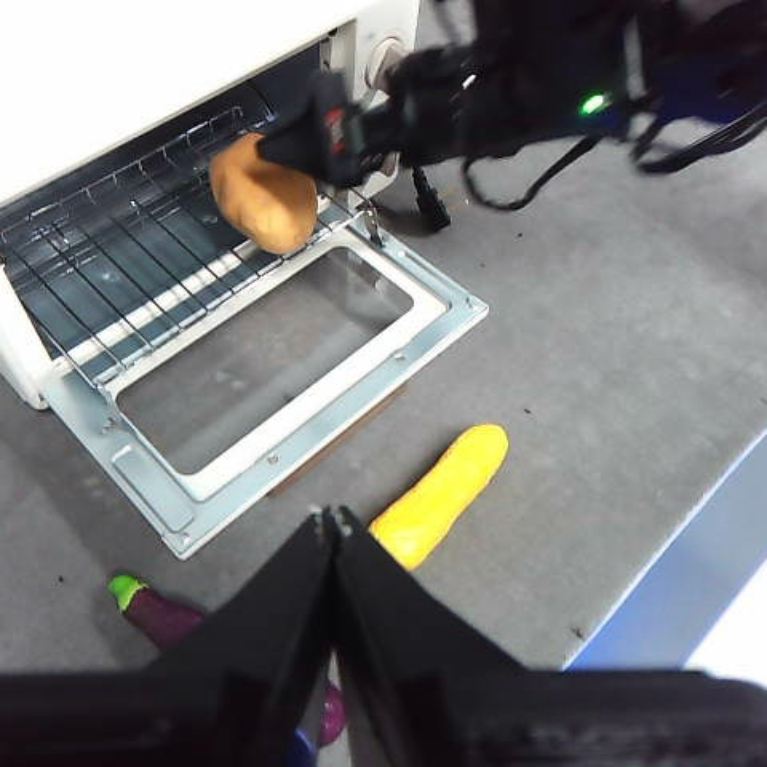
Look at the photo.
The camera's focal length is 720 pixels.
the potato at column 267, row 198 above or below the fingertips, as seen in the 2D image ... above
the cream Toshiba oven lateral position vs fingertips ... 16.4 cm to the left
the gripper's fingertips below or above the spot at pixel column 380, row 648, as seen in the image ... above
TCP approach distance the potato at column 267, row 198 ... 39.1 cm
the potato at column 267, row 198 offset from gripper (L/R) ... 4.4 cm to the left
